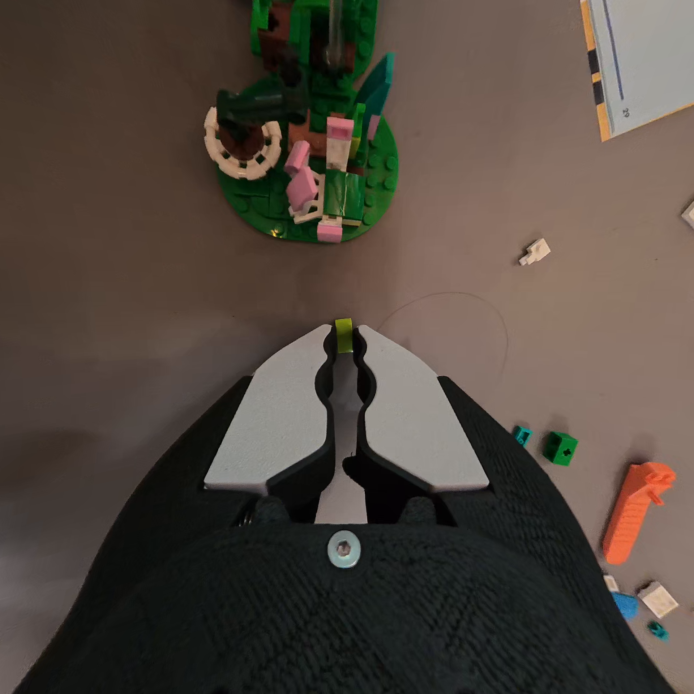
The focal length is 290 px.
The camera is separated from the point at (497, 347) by 15.6 centimetres.
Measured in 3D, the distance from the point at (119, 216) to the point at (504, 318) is 19.1 centimetres.
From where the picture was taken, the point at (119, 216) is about 13.0 centimetres away.
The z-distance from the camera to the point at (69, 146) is 12.3 centimetres.
